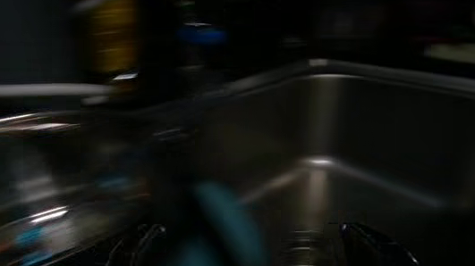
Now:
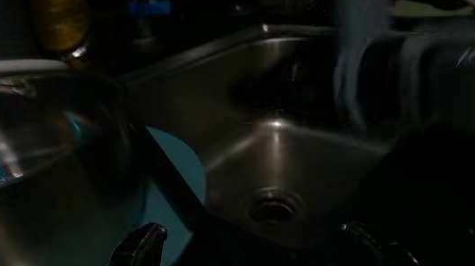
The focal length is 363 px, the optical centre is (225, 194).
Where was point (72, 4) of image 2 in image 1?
[128, 28]
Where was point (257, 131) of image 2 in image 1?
[299, 167]
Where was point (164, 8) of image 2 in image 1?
[217, 37]
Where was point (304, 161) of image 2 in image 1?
[347, 203]
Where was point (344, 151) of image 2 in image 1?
[392, 197]
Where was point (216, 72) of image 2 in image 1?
[263, 104]
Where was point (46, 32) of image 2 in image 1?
[99, 54]
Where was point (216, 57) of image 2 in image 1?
[265, 89]
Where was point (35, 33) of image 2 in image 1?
[88, 54]
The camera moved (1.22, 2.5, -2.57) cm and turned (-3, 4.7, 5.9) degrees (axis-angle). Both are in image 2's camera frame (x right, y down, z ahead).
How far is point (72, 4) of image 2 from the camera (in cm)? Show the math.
Same point in image 1: (128, 28)
Lens distortion: small
Corrected for the turn = (128, 28) rotated by (3, -4.7, -5.9) degrees = (74, 12)
Shift in y = 12 - 4 = 8 px, too small to triangulate
Depth by eye ≈ 47.7 cm
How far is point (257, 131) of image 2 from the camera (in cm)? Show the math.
Same point in image 1: (299, 167)
Lens distortion: small
Corrected for the turn = (299, 167) rotated by (3, -4.7, -5.9) degrees = (265, 142)
Shift in y = 142 - 131 = 11 px
Pixels from centre = 142 - 194 = -52 px
Depth = (focal length · move down - pixels from centre · move ahead) / shift = (363 · 2.5 - (-52) · (-2.57)) / 11 = (907.5 - 133.64) / 11 = 773.86 / 11 = 70.4 cm
